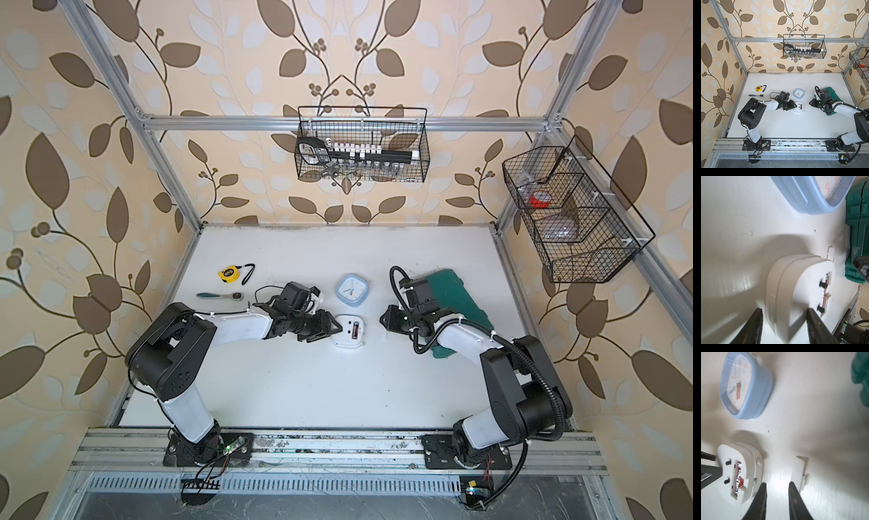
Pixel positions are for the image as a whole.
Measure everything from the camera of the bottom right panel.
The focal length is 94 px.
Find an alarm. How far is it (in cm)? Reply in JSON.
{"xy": [749, 456], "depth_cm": 14.8}
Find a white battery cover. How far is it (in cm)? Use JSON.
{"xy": [798, 472], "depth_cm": 13.3}
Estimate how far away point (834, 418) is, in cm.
11.1
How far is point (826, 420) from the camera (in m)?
0.115
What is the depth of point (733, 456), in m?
0.153
